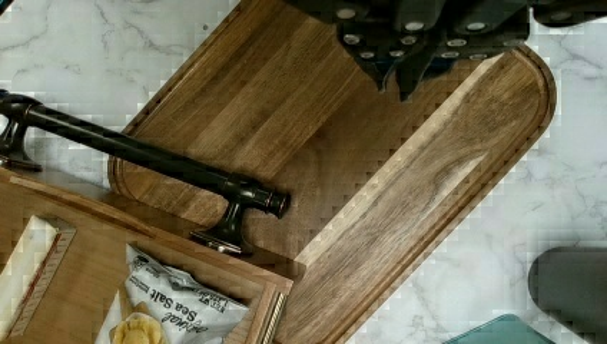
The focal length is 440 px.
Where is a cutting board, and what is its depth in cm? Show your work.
Location: (430, 194)
Endpoints: (224, 23), (446, 235)
Span in pixels = sqrt((446 - 224)^2 + (235 - 23)^2) = 307 px
Actual span: about 31.1 cm
Distance = focal length * actual span / span in pixels = 440 * 31.1 / 307 = 44.6 cm
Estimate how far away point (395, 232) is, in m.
0.425
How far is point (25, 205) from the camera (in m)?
0.455
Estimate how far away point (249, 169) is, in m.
0.447
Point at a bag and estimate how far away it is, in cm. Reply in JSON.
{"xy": [178, 304], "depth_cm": 38.0}
